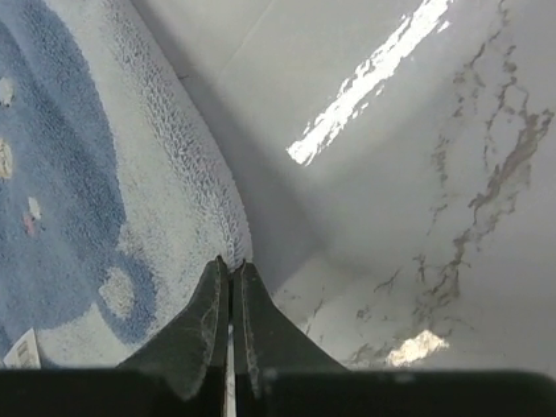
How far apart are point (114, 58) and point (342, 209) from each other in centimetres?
9.9

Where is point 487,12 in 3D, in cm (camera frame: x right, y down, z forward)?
(4.7, -4.5, 12.0)

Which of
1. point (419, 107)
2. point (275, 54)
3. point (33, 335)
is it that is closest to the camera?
point (419, 107)

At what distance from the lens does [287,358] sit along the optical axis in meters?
0.083

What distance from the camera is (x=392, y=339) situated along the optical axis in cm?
15.1

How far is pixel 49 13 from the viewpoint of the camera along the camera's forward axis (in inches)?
7.89

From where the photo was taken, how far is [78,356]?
0.821ft

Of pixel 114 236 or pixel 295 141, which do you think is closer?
pixel 295 141

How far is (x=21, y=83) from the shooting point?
22.7 centimetres

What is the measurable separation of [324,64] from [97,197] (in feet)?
0.378

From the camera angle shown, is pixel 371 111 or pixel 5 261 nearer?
pixel 371 111

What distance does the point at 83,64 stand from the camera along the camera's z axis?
0.195 metres

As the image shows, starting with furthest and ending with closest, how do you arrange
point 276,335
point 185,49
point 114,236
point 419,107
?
point 114,236, point 185,49, point 419,107, point 276,335

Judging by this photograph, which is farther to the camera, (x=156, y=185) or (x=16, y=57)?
(x=16, y=57)

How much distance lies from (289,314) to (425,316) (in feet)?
0.151

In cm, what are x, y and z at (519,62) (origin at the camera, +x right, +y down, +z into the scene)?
(5.4, -3.3, 11.8)

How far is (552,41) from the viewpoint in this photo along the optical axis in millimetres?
114

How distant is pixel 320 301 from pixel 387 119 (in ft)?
0.198

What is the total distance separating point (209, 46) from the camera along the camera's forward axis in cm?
16.8

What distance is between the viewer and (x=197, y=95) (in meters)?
0.176

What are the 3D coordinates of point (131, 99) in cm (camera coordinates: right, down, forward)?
(-5.3, -3.9, 18.2)

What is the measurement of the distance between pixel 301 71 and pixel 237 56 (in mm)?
25

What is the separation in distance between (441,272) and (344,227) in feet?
0.098
